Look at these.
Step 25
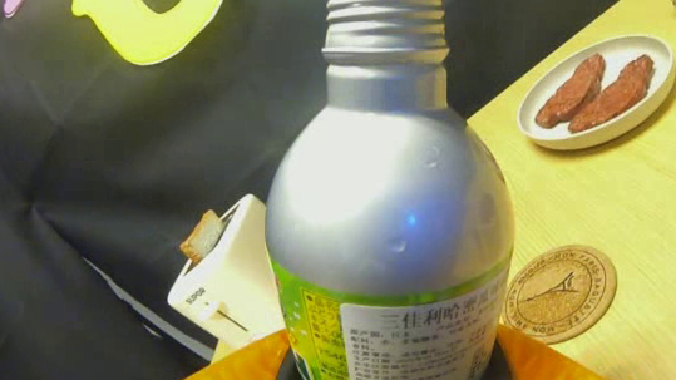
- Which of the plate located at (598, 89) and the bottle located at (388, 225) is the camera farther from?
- The plate
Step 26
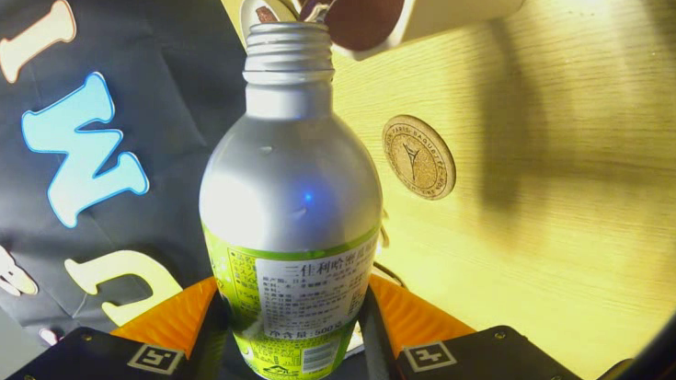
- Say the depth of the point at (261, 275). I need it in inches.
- 3.5 in
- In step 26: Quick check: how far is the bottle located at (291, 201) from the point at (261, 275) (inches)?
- 1.2 in
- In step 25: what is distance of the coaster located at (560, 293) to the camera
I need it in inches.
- 10.4 in
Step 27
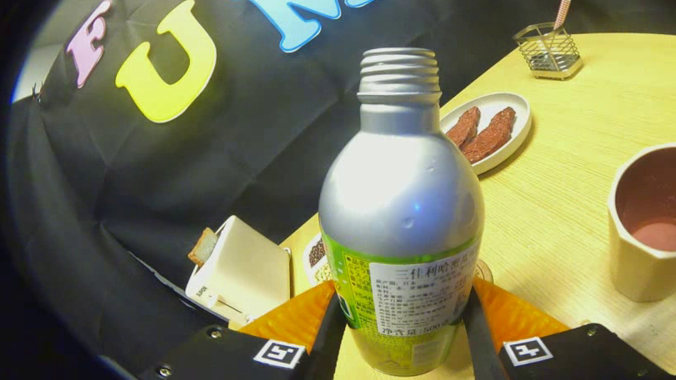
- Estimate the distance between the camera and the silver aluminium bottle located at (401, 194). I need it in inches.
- 3.1 in
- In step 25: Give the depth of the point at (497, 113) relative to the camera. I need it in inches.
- 22.6 in
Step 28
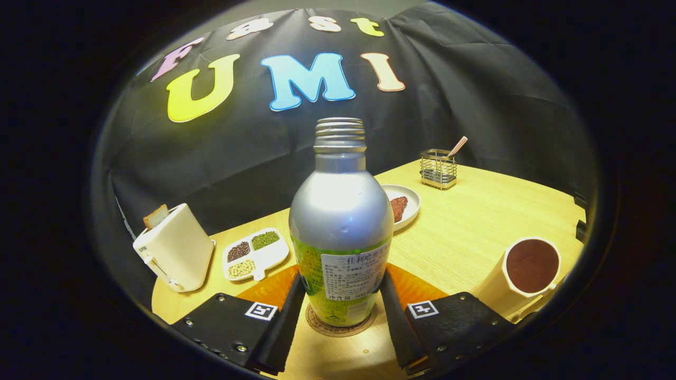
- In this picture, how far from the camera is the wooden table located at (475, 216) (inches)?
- 10.8 in
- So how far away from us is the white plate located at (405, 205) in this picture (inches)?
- 14.4 in
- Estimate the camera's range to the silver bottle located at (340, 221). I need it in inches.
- 3.1 in
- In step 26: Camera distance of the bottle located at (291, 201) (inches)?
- 3.1 in
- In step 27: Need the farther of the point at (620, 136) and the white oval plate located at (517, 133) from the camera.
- The white oval plate located at (517, 133)
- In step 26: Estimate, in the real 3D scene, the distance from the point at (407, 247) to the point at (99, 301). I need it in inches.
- 32.5 in
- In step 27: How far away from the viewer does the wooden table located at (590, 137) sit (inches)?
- 8.8 in
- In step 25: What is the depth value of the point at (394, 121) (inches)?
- 3.3 in
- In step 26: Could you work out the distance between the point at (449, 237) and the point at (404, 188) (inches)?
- 3.4 in
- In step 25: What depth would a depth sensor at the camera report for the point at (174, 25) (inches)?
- 25.0 in
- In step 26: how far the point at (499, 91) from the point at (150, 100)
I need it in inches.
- 26.9 in
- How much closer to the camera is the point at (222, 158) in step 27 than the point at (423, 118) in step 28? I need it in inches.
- 4.8 in
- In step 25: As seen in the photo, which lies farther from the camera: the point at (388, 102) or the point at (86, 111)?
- The point at (86, 111)
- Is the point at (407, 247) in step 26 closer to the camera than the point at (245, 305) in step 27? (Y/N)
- N
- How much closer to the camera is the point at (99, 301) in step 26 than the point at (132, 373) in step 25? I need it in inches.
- 5.4 in
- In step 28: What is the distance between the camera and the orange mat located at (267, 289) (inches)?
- 3.6 in
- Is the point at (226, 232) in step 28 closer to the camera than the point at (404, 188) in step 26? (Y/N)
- N
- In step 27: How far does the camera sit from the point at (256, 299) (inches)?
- 14.6 in
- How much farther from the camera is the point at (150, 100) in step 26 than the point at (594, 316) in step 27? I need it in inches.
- 17.7 in
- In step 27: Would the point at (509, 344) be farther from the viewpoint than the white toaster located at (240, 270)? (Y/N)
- N
